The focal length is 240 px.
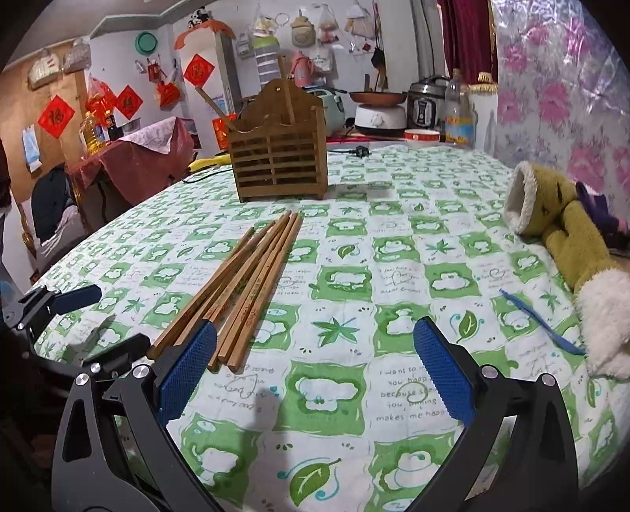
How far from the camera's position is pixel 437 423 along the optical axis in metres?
0.086

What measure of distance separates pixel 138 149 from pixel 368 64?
2.202m

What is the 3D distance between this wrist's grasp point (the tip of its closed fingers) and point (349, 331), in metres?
0.032

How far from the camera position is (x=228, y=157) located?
2.497 feet

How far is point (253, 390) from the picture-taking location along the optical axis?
117mm

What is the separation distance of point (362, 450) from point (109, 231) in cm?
55.3

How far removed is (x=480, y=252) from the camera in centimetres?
19.7

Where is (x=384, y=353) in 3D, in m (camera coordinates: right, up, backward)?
(0.041, -0.060, -0.131)

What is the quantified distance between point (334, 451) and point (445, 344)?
0.230 ft

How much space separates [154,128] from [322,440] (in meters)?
2.063

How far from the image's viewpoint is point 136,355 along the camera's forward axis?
0.116m

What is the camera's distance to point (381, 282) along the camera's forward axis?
0.185 m

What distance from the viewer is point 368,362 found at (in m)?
0.127

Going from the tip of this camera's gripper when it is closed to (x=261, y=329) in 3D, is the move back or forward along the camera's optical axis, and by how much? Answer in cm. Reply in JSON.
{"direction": "forward", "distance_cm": 2.7}

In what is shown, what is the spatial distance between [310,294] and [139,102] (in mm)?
3166

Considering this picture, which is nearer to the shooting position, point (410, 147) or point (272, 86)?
point (272, 86)

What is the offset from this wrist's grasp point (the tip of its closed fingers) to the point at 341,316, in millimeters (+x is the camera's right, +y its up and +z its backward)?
(17, -7, -31)

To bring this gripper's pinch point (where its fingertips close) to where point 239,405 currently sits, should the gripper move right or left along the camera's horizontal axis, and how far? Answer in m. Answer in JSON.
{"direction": "left", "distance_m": 0.042}

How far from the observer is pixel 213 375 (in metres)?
0.124

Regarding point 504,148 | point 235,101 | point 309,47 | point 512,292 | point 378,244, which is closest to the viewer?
point 512,292

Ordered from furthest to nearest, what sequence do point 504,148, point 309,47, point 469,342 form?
point 309,47
point 504,148
point 469,342

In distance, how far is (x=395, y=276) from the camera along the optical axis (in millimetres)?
188

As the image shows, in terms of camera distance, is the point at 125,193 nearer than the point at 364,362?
No

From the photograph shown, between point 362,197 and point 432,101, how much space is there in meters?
0.759

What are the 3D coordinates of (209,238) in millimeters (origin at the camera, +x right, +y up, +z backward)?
(-133, 18, -284)

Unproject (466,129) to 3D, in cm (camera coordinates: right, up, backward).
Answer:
(49.6, 40.1, -60.6)

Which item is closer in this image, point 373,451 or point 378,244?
point 373,451
